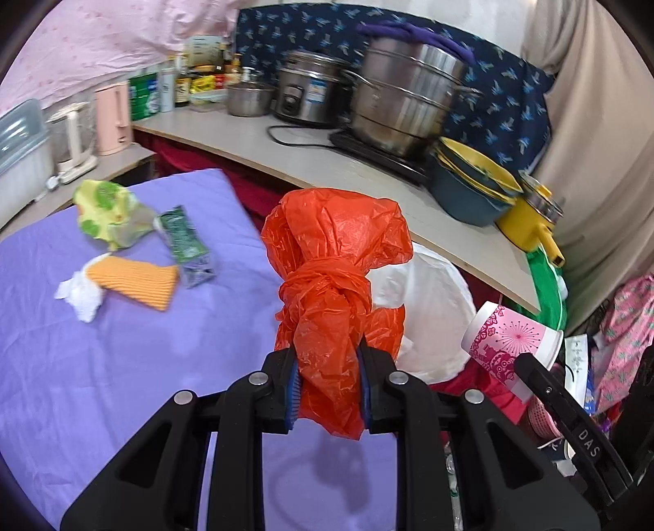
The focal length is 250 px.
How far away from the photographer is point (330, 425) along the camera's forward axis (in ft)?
0.290

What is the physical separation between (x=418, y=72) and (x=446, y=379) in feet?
1.973

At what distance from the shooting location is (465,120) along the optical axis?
28.47 inches

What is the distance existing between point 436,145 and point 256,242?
1.779ft

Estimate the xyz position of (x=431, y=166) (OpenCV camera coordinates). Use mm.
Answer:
(278, -266, 601)

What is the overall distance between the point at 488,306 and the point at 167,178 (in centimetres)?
59.4

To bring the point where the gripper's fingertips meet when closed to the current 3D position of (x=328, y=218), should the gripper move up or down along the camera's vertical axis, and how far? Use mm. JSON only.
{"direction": "up", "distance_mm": 63}

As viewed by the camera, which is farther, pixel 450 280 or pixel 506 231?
pixel 506 231

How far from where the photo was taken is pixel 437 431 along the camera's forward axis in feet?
0.165

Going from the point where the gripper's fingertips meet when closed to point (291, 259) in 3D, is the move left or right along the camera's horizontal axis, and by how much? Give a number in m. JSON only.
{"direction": "left", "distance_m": 0.024}

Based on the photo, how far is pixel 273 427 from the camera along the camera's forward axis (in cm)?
6.4

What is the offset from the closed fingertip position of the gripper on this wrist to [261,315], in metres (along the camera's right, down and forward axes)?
(-0.081, 0.028, 0.165)

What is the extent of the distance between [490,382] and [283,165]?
796 mm

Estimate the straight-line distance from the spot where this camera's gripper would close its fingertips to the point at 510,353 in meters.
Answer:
0.144

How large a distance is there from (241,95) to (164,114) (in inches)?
13.46

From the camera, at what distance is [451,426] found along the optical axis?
62 mm

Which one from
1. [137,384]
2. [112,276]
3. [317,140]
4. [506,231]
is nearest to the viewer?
[137,384]

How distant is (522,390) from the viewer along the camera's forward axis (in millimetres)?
128

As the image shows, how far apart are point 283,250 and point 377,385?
0.371 feet

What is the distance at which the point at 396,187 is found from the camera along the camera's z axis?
0.554 meters

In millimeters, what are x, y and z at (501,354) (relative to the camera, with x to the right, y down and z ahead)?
(135, 70, 153)

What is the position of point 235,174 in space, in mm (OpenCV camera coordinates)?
(-248, -243, 612)

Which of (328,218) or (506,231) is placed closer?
(328,218)

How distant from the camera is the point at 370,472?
0.192m

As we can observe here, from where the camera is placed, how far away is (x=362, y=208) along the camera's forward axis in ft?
0.525

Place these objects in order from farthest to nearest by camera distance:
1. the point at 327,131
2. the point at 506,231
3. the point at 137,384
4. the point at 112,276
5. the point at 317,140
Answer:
the point at 327,131
the point at 317,140
the point at 506,231
the point at 112,276
the point at 137,384

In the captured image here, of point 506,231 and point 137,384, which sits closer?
point 137,384
